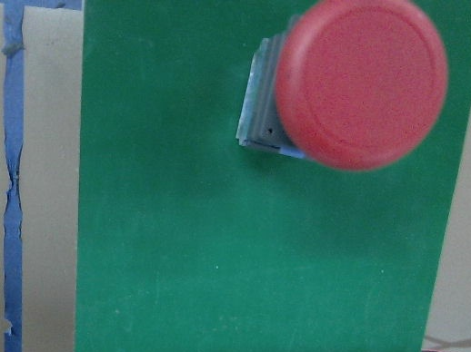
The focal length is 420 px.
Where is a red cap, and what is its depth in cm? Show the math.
Position in the image: (358, 83)
Edge pixels: (275, 85), (446, 85)
Apparent size = 446 - 275 = 171 px
Physical size: about 4.6 cm
Depth = focal length * physical size / apparent size = 420 * 4.6 / 171 = 11.3 cm
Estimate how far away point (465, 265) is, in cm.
25.8
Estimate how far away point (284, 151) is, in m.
0.147
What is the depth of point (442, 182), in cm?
17.1
